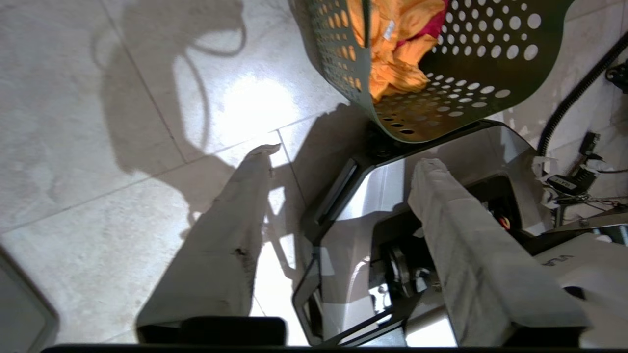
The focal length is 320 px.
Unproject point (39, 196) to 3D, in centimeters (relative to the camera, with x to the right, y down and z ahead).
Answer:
(-52.3, 3.3, 60.2)

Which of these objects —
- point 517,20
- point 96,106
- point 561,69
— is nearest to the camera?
point 517,20

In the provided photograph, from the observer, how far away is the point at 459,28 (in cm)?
52.0

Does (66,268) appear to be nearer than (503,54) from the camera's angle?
No

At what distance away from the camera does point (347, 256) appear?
21.04 inches

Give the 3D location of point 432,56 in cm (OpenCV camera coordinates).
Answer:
(22.6, -23.3, 59.9)

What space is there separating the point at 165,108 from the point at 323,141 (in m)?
0.336

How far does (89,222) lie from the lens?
640 mm

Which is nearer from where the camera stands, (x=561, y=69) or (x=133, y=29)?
(x=133, y=29)

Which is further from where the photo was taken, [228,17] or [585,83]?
[585,83]

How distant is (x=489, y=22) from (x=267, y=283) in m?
0.728

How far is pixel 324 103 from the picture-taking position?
0.704 m

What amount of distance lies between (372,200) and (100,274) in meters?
0.601

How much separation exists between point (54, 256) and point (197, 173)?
1.087ft

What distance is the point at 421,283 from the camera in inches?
24.71

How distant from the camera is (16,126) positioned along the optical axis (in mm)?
562

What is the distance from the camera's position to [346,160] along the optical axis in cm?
75.6

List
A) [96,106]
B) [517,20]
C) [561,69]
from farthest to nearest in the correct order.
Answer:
[561,69] → [96,106] → [517,20]

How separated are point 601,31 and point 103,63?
118.1 centimetres

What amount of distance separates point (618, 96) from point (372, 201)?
90.2cm

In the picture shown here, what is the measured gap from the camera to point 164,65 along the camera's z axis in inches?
23.59

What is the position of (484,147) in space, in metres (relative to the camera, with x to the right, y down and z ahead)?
(0.275, -0.050, 0.505)

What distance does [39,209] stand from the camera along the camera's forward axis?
23.94 inches
